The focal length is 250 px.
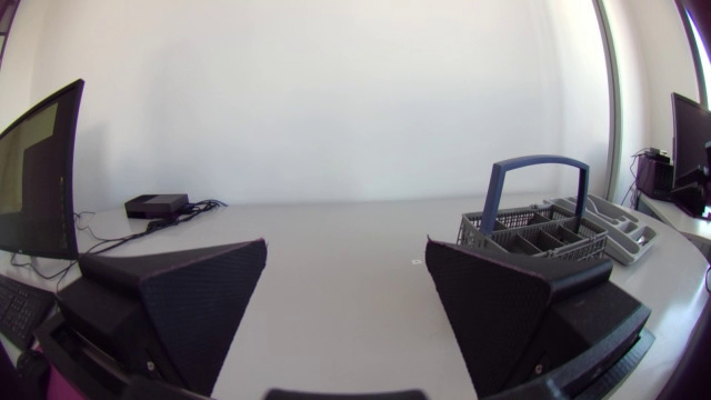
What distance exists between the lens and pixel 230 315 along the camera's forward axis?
0.07 m

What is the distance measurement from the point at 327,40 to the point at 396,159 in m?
0.44

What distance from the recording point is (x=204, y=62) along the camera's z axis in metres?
0.70

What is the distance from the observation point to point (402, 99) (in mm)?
754

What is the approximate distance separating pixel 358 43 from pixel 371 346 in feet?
2.55

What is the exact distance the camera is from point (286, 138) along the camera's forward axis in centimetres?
77.0

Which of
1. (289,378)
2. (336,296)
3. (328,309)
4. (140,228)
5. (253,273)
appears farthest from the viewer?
(140,228)

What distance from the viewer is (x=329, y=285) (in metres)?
0.39

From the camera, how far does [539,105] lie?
76.1 centimetres

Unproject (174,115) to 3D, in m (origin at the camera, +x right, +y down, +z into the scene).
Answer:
(-0.611, -0.238, 0.735)

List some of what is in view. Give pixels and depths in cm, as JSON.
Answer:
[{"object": "basket", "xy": [536, 227], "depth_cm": 28.7}]

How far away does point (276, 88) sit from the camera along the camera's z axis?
734 mm

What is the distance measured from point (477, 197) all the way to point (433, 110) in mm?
342

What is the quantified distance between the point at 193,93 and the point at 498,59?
1.10 meters

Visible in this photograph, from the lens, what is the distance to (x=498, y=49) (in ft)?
2.34

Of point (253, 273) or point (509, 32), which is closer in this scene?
point (253, 273)

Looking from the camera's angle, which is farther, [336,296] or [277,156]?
[277,156]

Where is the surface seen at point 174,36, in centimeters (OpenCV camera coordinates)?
(-63.5, -54.1, 66.5)
